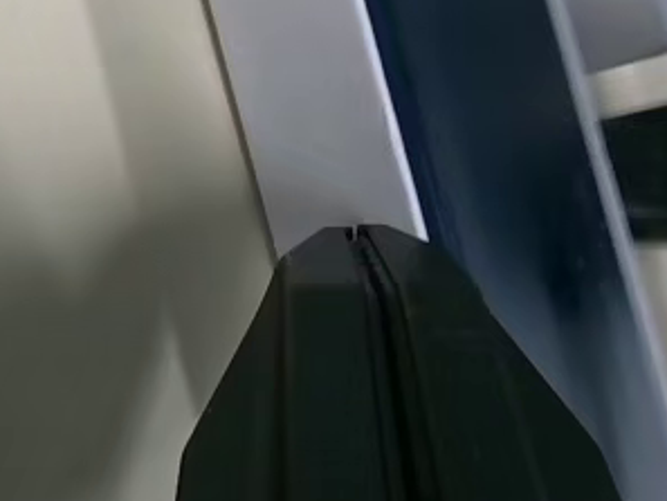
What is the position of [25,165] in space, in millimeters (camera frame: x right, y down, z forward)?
(-31, -9, 86)

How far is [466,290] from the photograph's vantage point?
79 mm

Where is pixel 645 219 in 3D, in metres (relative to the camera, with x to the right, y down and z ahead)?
(0.072, -0.008, 0.208)

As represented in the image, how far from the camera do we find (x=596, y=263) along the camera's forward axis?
0.174 m

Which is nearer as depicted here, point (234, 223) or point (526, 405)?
point (526, 405)

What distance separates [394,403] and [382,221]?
43mm

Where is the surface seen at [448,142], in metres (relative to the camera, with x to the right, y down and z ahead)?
(0.016, -0.015, 0.122)

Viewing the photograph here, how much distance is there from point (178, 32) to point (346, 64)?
0.021 metres

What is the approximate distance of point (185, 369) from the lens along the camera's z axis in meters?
0.100

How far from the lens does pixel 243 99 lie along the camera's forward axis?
11.1 cm

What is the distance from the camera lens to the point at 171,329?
0.099m

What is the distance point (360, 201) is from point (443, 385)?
43mm

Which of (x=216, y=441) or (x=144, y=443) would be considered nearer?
(x=216, y=441)

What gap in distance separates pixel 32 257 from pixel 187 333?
2.2 centimetres

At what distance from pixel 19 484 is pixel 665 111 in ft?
0.592

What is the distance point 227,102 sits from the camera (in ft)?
0.370

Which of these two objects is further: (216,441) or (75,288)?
(75,288)

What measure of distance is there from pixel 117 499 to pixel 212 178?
1.55 inches

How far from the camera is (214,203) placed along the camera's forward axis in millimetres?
108

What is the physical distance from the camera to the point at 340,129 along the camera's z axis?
10.9 centimetres

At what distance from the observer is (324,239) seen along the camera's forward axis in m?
0.091
